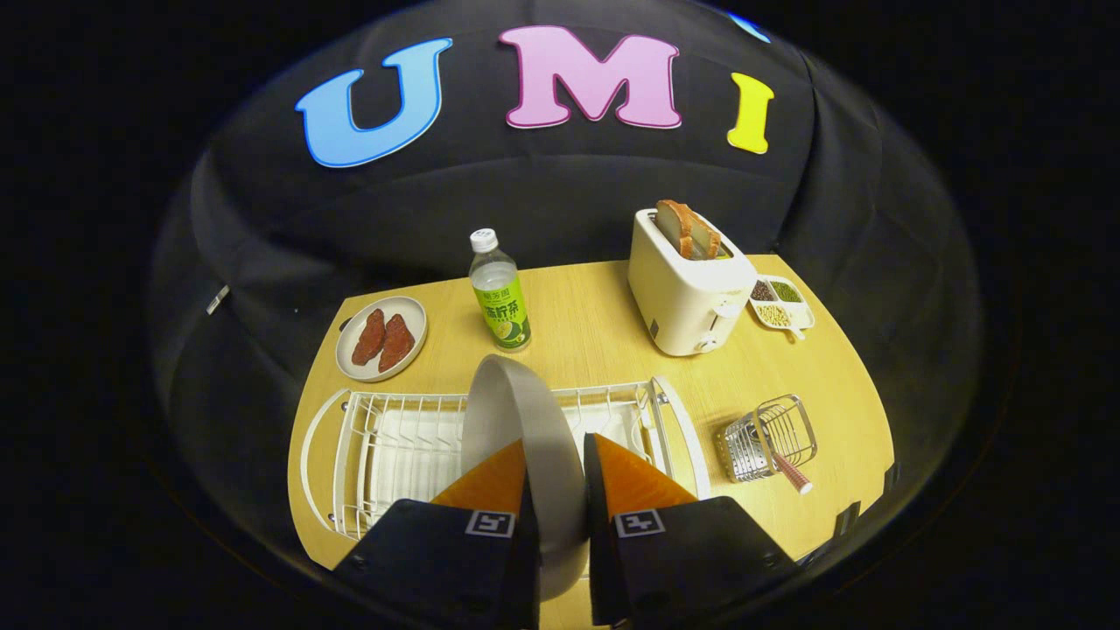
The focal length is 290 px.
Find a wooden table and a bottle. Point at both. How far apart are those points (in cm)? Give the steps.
Wooden table: at (595, 341), depth ~ 45.0 cm
Bottle: at (500, 292), depth ~ 33.1 cm
Gap across the image ~ 14.4 cm
Depth gap = 45.0 - 33.1 = 11.9 cm
Total distance = sqrt(gap across the image**2 + depth gap**2) = sqrt(14.4**2 + 11.9**2) = 18.7 cm
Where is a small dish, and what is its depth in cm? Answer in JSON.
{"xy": [382, 338], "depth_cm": 42.2}
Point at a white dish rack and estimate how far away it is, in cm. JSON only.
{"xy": [384, 442], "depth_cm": 30.7}
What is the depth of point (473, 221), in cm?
50.2
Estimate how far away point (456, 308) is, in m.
0.50
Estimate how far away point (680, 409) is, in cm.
23.7
